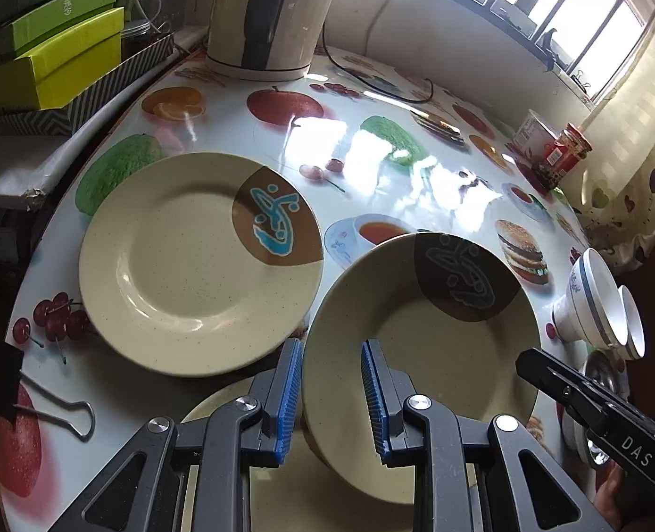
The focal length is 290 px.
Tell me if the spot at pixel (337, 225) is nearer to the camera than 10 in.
Yes
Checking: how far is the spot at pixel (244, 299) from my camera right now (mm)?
Its depth is about 154 mm.
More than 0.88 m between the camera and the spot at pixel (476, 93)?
No
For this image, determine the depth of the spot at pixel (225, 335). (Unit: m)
It's roughly 0.137 m from the lens.
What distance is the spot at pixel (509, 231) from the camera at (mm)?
Roughly 289 mm from the viewpoint.
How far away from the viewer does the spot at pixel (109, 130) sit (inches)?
Looks like 7.7 in.
